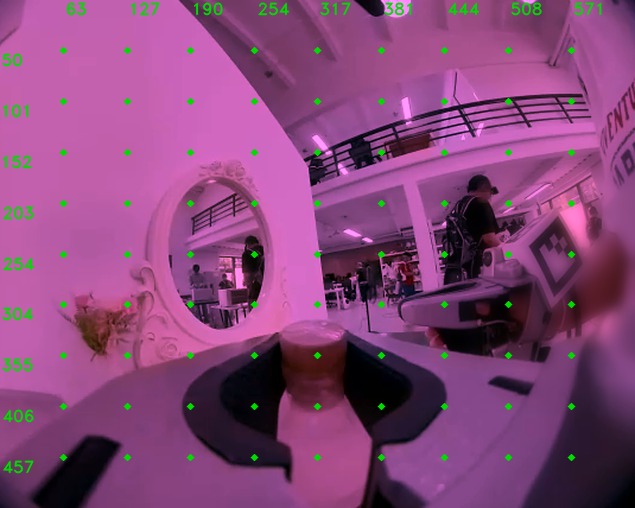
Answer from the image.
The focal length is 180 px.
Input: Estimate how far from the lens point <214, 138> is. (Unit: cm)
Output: It's roughly 59.5 cm from the lens.
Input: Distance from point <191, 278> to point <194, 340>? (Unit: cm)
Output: ~19.5 cm
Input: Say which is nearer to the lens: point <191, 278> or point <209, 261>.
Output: Point <191, 278>.
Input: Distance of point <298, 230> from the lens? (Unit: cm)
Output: 110.5 cm, roughly.
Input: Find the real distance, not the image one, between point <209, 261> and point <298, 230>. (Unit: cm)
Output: Straight line: 61.2 cm.
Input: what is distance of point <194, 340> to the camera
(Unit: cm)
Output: The camera is 44.4 cm from point <194, 340>.
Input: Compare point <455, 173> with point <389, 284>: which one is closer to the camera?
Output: point <455, 173>
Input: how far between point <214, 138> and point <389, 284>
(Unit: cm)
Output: Estimated: 571.7 cm.
